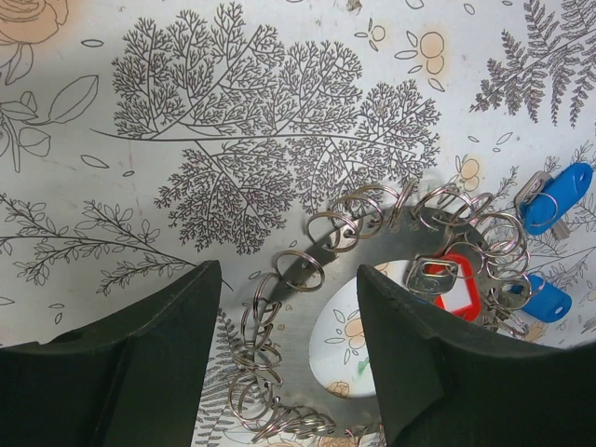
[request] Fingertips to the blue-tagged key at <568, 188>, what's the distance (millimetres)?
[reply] 157mm
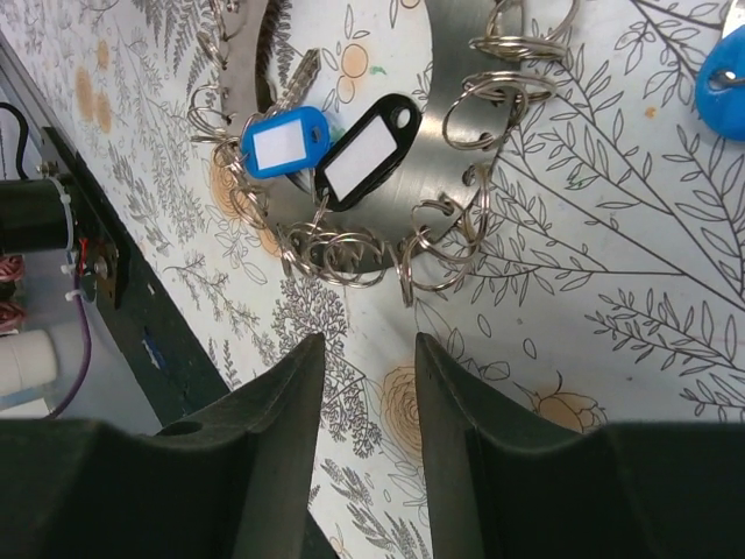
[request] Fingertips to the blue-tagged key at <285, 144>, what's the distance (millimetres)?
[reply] 83mm
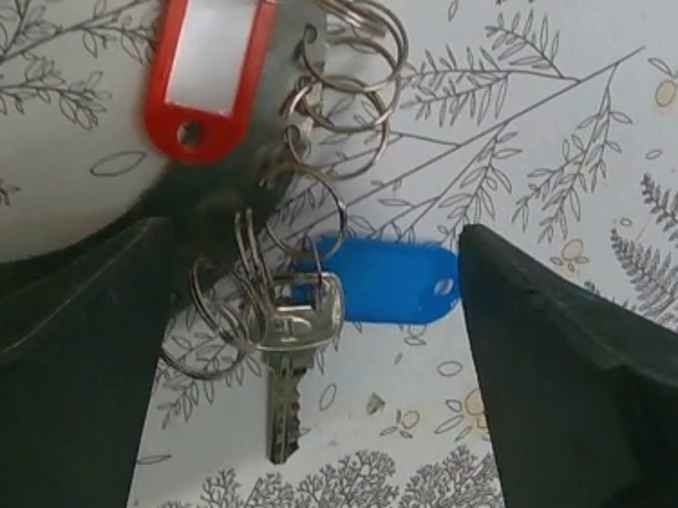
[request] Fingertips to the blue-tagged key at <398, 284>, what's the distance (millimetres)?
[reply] 42mm
